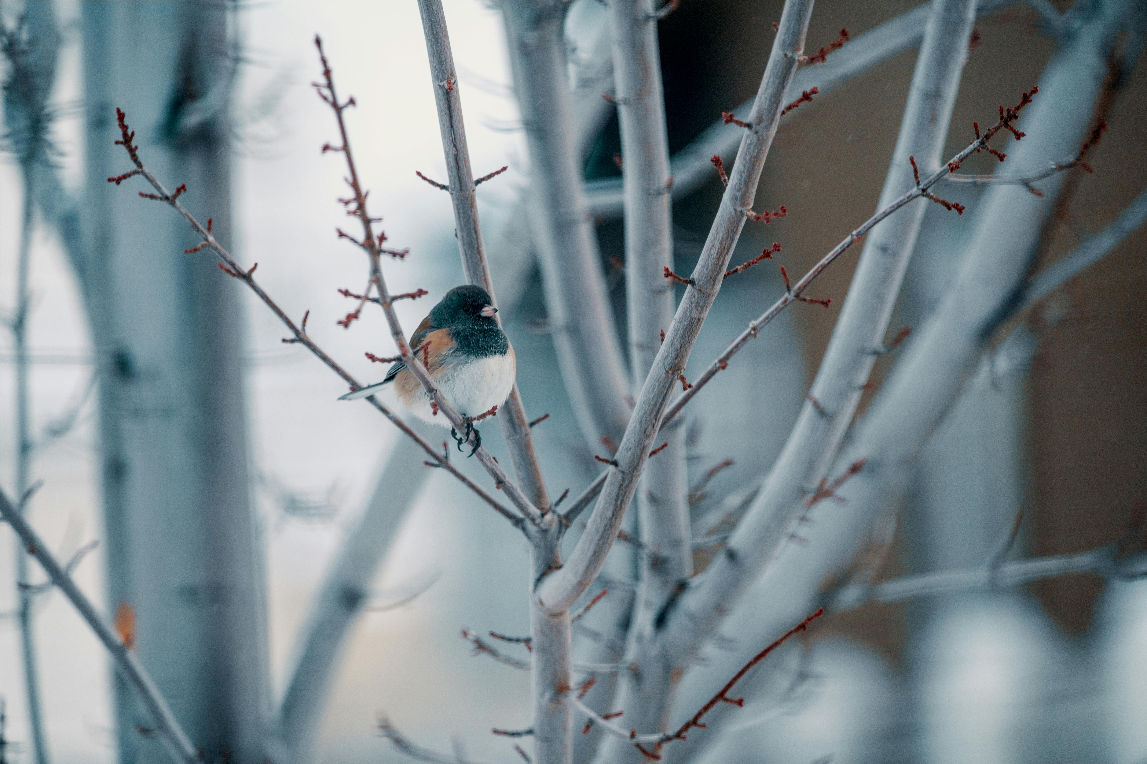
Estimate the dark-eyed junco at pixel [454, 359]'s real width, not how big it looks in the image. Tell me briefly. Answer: Probably around 7.5 cm.
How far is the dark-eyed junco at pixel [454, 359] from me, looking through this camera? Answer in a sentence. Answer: It's roughly 52.8 cm from the lens.
